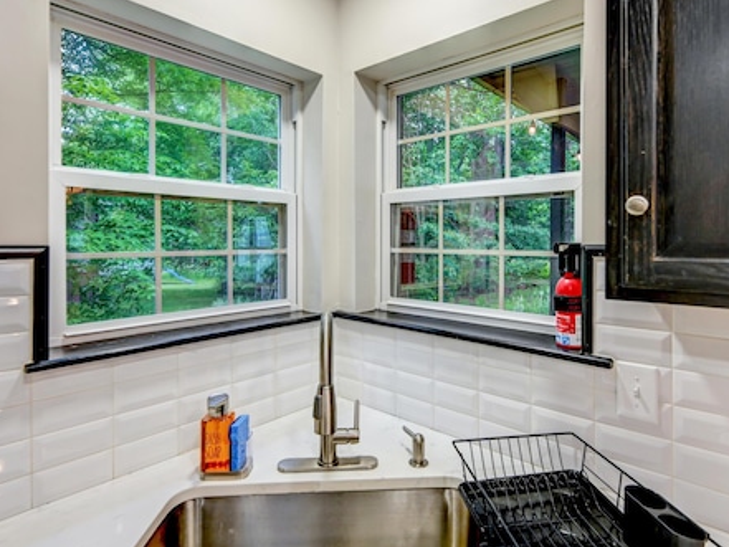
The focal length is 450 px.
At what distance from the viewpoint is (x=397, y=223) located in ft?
5.99

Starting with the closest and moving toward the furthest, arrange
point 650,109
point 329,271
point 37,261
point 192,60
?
1. point 650,109
2. point 37,261
3. point 192,60
4. point 329,271

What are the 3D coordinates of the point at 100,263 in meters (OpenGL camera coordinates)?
(-0.77, 0.03, -1.37)

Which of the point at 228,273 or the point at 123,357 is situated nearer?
the point at 123,357

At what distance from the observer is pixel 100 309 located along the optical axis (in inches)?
54.0

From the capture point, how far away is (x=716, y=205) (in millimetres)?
627

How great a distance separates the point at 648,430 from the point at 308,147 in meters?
1.44

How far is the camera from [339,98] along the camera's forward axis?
1.74 m

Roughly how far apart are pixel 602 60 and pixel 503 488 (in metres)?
1.06

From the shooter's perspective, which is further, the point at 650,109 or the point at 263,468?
the point at 263,468

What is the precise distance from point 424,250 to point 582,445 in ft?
2.85

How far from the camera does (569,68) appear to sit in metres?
1.32

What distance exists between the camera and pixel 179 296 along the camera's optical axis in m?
1.54

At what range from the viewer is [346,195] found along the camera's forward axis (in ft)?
5.80

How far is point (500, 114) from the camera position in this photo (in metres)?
1.50

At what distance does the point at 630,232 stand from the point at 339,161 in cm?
123

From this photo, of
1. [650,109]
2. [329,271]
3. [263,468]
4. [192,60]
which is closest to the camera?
[650,109]

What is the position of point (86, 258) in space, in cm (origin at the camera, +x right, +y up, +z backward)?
(-79, 5, -133)

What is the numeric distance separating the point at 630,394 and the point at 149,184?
144 cm

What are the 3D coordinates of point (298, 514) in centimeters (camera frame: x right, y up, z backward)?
(-16, -61, -121)

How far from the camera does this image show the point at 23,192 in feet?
3.44

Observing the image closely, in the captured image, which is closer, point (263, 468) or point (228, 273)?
point (263, 468)

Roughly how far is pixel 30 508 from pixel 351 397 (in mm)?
933
